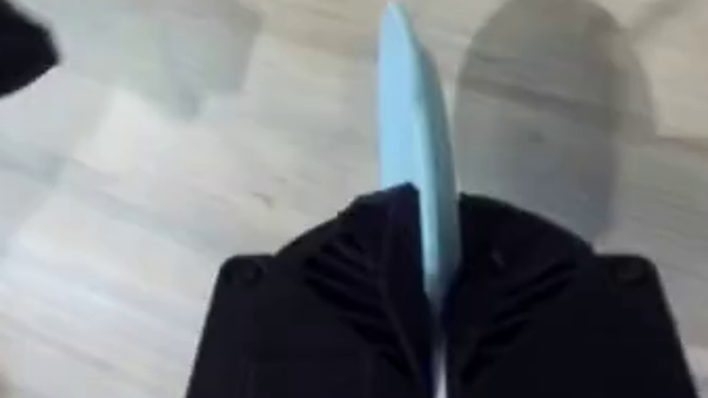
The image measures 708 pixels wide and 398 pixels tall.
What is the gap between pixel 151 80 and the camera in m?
0.377

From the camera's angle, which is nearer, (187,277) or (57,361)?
(187,277)

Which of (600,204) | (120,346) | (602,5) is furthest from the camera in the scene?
(120,346)

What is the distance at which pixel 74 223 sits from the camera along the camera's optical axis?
1.408 feet

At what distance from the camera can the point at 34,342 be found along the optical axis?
47.0cm

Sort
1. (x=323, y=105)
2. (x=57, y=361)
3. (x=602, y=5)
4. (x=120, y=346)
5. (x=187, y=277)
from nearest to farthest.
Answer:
1. (x=602, y=5)
2. (x=323, y=105)
3. (x=187, y=277)
4. (x=120, y=346)
5. (x=57, y=361)

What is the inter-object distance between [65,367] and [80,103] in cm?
15.7

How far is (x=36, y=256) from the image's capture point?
1.478ft

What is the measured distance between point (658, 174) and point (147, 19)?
24.2 cm

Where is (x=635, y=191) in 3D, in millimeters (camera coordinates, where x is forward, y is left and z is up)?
(277, -105, 3)

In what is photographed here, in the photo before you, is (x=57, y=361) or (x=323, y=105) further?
(x=57, y=361)

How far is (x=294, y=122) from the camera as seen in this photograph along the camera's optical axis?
1.126ft

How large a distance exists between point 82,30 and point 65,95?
3.7 cm

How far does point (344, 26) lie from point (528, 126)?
88 millimetres

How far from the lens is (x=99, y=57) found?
39.0cm

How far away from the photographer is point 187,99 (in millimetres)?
370

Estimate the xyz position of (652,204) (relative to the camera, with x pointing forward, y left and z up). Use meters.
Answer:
(0.275, -0.111, -0.002)

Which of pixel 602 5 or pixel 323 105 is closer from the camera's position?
pixel 602 5

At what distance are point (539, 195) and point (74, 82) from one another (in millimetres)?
246

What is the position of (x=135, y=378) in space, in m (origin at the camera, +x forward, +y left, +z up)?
(0.435, 0.117, -0.096)

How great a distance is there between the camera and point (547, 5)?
0.899 ft

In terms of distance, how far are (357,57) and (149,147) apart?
0.128 metres

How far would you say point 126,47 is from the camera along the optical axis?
14.94 inches
